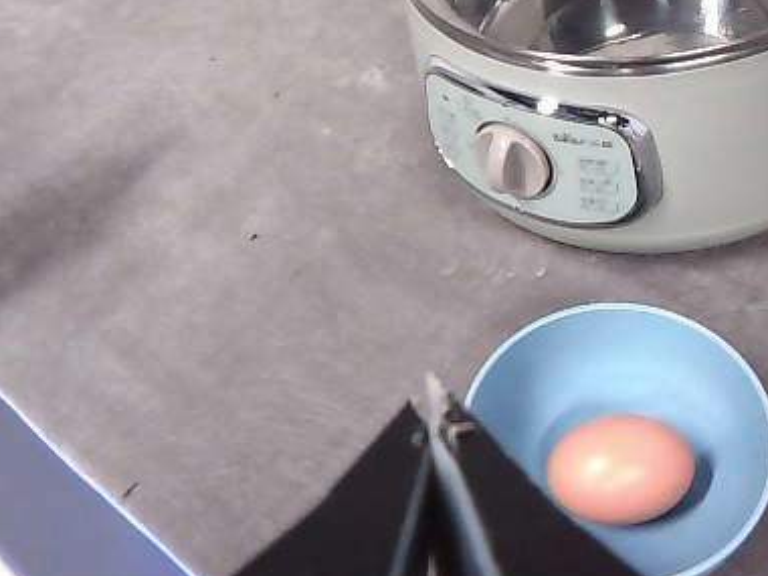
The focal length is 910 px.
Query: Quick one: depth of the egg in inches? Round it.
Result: 14 inches.
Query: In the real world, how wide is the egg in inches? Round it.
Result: 2 inches.
